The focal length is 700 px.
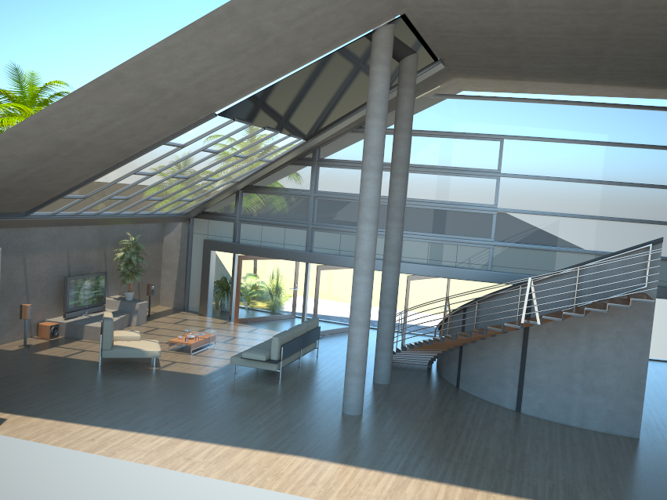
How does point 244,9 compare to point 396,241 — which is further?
point 396,241

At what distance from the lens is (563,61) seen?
14669 millimetres

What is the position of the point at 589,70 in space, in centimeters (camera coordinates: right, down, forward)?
(573, -400, 1541)

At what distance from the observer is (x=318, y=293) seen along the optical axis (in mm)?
18912

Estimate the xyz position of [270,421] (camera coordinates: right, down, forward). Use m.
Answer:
(-1.07, 2.92, 11.89)

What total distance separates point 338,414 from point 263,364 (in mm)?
2540

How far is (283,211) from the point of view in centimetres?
1973

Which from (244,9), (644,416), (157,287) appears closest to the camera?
(244,9)

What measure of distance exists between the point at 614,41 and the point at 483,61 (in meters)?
3.35

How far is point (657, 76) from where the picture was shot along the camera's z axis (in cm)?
1537

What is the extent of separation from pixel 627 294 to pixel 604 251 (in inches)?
267

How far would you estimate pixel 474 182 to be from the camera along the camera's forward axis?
58.8 feet

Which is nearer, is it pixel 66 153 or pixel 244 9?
pixel 244 9

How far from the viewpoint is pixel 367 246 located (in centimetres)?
1227

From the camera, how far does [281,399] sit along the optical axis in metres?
13.2

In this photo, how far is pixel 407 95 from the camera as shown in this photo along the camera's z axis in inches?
561

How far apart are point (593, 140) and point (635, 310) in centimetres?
648

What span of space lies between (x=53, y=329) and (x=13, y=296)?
1.27 meters

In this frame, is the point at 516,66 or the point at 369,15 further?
the point at 516,66

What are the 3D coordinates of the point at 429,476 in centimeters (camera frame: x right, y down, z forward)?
(138, 327, 1001)

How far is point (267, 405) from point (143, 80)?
6.08 metres

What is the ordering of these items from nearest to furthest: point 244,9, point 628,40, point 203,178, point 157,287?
point 244,9, point 628,40, point 203,178, point 157,287

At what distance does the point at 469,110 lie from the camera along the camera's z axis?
17.9 meters
